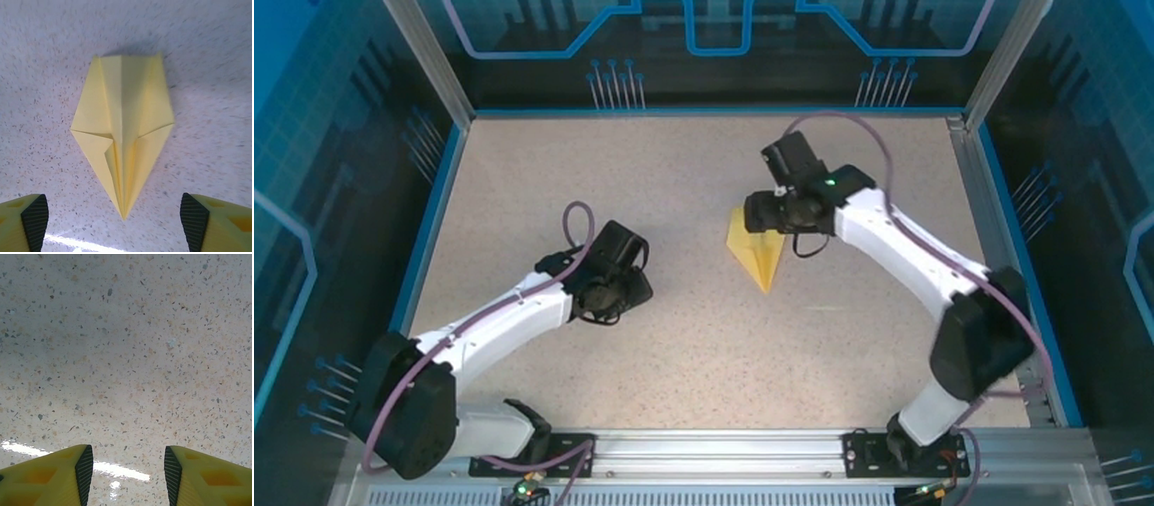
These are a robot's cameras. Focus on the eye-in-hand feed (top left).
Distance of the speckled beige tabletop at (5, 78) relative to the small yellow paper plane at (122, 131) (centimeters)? 18.9
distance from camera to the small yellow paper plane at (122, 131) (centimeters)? 22.3
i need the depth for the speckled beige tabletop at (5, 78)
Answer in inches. 10.9
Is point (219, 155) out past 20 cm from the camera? Yes.
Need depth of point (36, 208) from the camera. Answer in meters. 0.080
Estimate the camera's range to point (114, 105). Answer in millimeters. 233
